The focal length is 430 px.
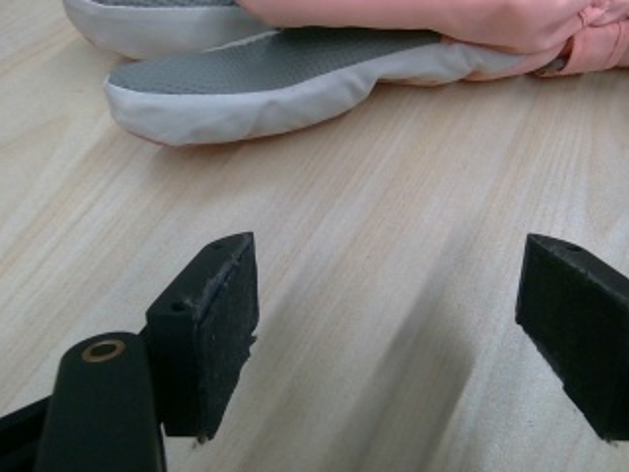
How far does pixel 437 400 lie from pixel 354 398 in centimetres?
2.2

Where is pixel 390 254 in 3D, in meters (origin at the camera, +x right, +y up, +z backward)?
(0.023, -0.006, -0.127)

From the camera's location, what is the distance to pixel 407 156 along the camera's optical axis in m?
0.14

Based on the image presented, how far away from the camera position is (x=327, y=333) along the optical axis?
119 millimetres

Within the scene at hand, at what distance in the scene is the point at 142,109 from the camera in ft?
0.37

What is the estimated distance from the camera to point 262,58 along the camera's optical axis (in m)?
0.12

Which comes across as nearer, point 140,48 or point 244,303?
point 244,303

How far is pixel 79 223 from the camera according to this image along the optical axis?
131 millimetres

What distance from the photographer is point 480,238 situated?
12.9cm

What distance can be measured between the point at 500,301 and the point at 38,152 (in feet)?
0.49

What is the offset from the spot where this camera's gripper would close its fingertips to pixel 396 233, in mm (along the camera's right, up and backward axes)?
(6, 8, -18)

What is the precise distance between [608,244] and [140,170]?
0.493 ft

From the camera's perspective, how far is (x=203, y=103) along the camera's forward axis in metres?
0.12

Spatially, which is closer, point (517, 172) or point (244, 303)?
point (244, 303)

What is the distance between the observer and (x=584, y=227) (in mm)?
131

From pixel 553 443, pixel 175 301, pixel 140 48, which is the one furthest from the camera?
pixel 140 48

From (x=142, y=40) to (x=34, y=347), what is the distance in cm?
9.1

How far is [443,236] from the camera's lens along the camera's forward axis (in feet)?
0.42

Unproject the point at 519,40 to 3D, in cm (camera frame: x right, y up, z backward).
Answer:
(6.0, 5.8, -12.0)

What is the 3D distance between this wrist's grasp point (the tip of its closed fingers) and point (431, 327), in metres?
0.02

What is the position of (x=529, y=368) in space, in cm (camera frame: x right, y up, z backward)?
(6.0, -3.7, -11.4)

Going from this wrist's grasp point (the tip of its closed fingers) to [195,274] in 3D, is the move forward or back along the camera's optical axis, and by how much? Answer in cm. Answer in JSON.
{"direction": "back", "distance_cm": 3.6}

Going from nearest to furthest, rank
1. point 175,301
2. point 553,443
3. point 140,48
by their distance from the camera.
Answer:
point 175,301
point 553,443
point 140,48

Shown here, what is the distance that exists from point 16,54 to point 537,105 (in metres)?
0.18

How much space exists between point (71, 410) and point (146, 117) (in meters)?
0.08

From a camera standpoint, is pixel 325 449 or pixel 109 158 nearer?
pixel 325 449

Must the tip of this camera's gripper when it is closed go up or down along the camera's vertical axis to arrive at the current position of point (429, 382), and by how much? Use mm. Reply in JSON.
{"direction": "down", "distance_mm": 32}
